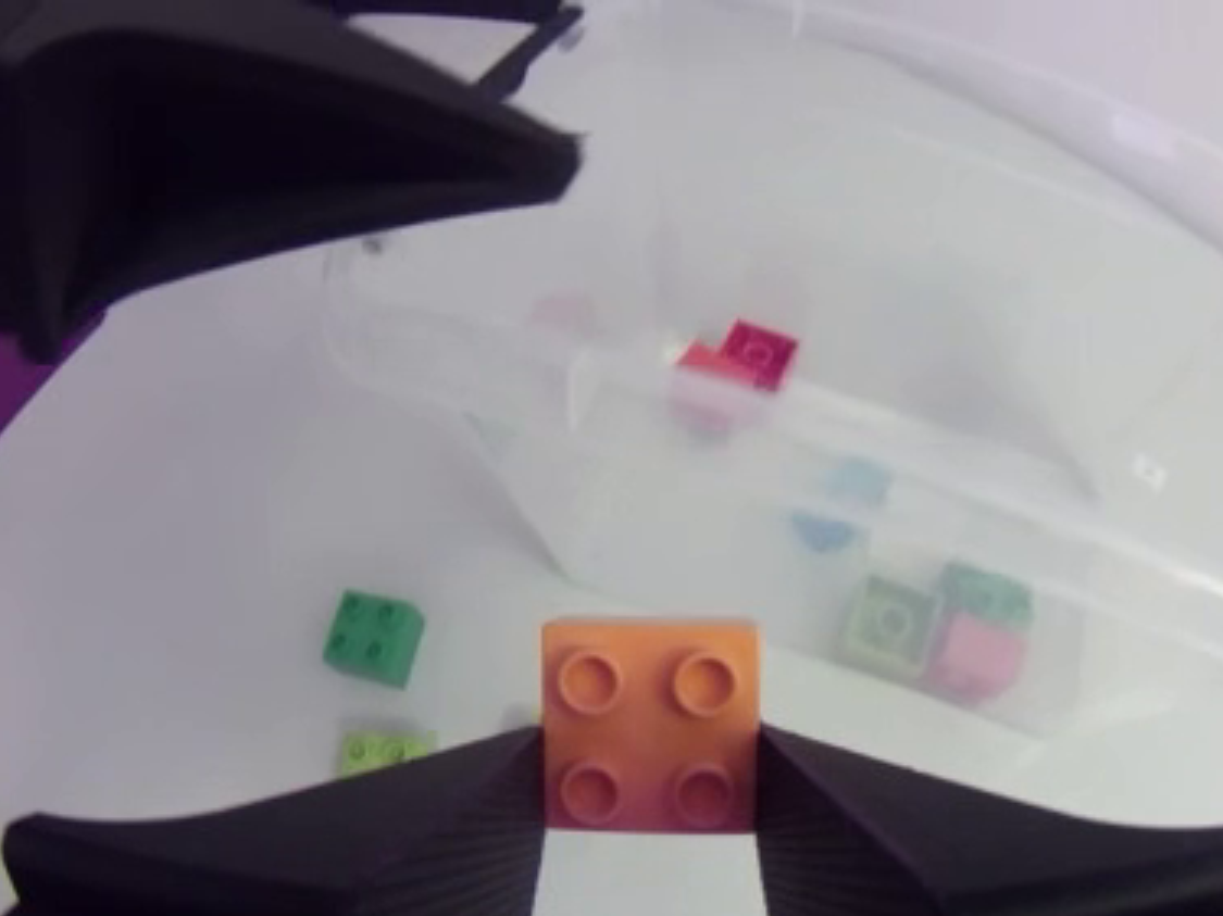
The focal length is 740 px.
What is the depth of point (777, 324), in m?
0.323
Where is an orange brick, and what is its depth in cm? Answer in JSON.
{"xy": [650, 735], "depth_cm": 10.1}
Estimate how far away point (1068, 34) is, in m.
0.383
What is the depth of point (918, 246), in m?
0.262
